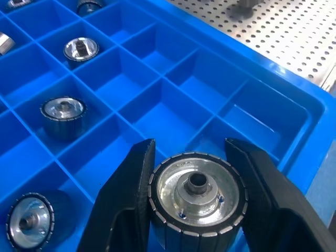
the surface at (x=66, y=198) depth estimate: 14 centimeters
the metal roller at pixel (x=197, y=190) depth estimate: 7 centimeters
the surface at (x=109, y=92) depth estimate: 20 centimeters
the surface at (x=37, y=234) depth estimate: 12 centimeters
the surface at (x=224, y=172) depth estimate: 8 centimeters
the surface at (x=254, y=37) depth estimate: 29 centimeters
